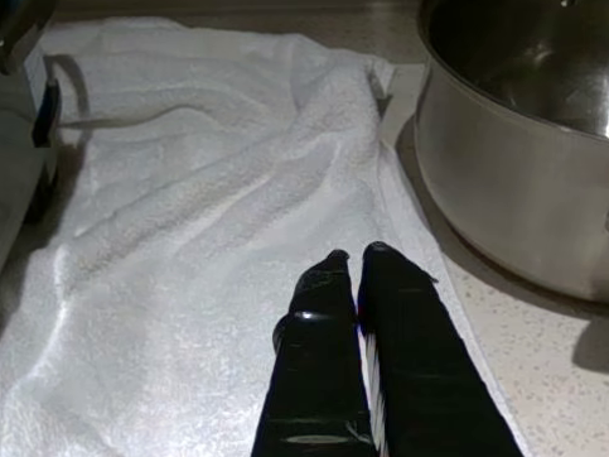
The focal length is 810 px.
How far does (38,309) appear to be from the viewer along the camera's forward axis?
0.42m

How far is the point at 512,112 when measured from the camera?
1.269 ft

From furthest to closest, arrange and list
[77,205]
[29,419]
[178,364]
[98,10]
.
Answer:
[98,10]
[77,205]
[178,364]
[29,419]

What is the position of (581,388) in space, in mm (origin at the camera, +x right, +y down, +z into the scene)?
(138, 80, 399)

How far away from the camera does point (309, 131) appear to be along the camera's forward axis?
1.764ft

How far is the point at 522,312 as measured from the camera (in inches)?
17.30

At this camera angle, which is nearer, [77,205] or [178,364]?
[178,364]

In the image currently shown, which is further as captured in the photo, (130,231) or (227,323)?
(130,231)

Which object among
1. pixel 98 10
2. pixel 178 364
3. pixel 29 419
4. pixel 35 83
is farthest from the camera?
pixel 98 10

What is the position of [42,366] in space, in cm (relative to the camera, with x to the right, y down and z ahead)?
(-13.0, 6.8, 39.3)

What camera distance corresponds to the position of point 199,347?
412mm

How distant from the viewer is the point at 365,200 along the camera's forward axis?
1.660 feet

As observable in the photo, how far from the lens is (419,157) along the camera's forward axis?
493 millimetres

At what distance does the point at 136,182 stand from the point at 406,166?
0.566 feet

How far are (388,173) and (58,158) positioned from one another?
0.698 feet

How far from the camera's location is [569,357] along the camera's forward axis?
16.29 inches

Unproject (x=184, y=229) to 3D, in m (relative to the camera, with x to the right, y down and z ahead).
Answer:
(-0.071, 0.002, 0.479)

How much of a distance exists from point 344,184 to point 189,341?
0.512 feet

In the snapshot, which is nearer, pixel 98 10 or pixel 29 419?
pixel 29 419

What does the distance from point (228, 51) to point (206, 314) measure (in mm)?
256

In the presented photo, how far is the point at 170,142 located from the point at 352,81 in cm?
12.5

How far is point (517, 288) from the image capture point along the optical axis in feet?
1.49

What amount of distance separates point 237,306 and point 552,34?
28.5cm
